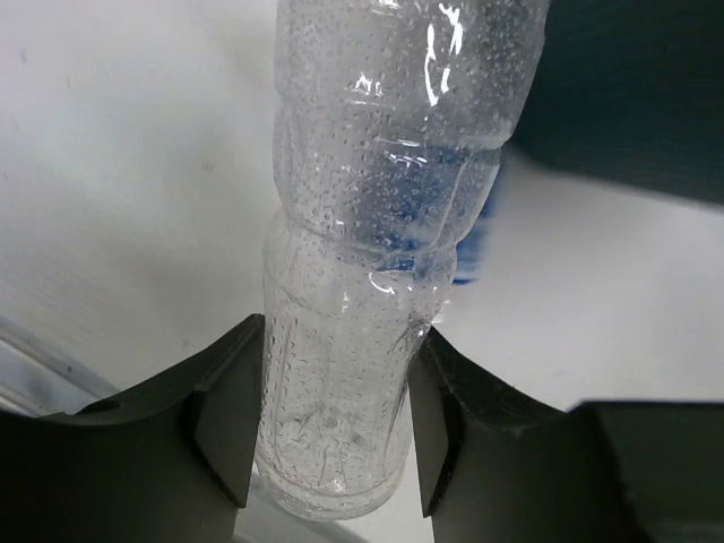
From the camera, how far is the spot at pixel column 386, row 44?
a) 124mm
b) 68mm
a
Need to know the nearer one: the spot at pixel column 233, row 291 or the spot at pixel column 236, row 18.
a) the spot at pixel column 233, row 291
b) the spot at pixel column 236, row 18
b
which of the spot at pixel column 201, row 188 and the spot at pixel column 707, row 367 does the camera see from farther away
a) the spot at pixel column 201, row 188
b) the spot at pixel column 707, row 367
b
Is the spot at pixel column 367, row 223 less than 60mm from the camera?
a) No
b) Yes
a
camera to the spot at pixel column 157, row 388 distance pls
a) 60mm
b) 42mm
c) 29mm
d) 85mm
d
